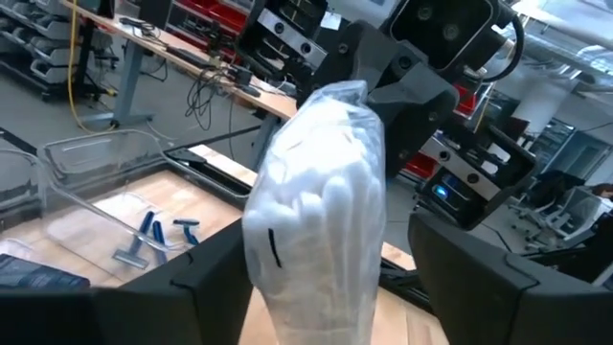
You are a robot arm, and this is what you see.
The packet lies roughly 4 cm from the fingertips.
